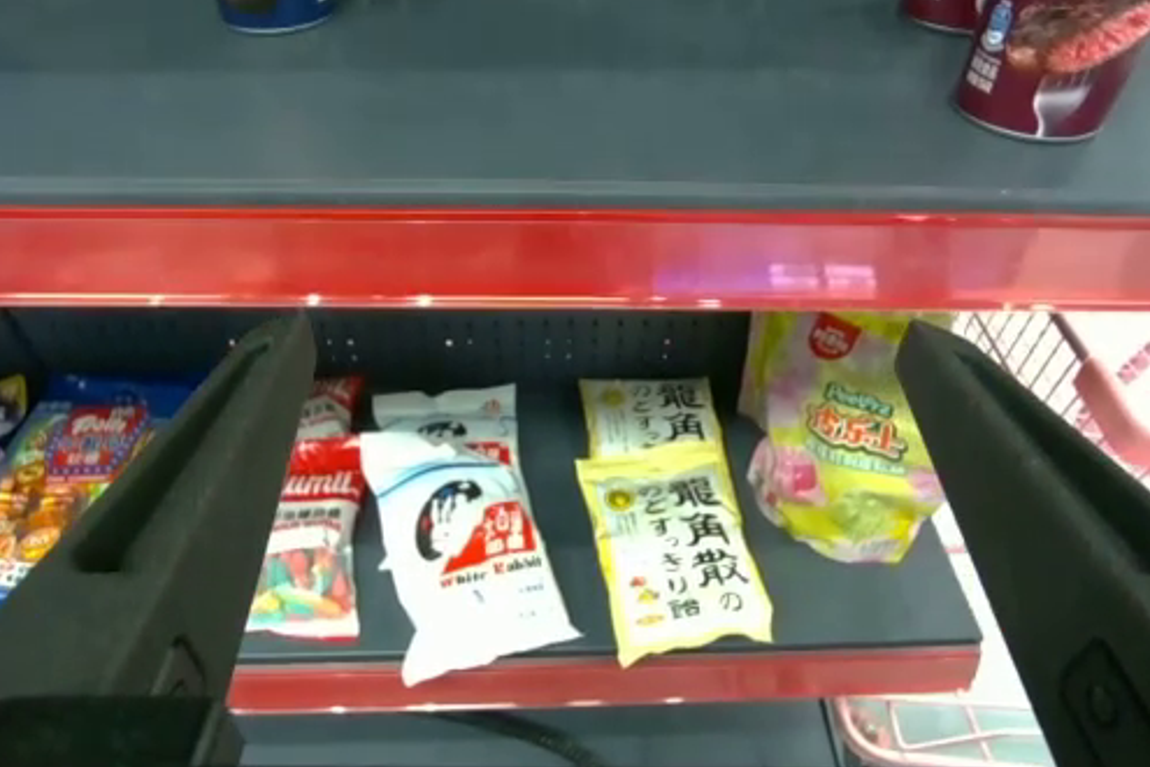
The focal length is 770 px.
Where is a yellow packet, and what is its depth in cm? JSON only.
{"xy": [686, 593], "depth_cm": 58.1}
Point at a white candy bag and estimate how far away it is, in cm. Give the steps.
Location: (465, 547)
Edge pixels: (429, 439), (491, 661)
Size in the image = √((491 − 429)² + (661 − 439)²) = 230 px
True size ≈ 17.6 cm
Depth = focal length × true size / size in the image = 770 × 17.6 / 230 = 58.9 cm
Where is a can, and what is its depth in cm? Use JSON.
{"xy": [1079, 3], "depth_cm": 30.1}
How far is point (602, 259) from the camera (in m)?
0.30
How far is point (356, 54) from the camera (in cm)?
38.9
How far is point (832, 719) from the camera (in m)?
0.87
